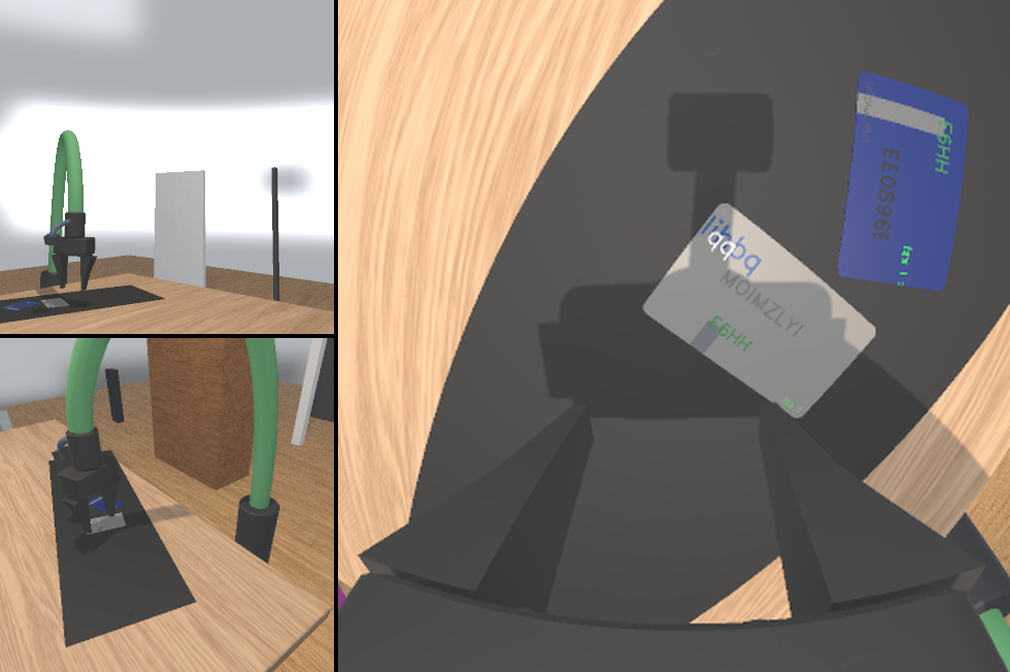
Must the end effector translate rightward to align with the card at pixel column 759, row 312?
Yes

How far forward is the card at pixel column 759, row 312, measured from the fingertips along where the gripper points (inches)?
About 1.3 in

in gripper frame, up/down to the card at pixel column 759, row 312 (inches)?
1.2 in up

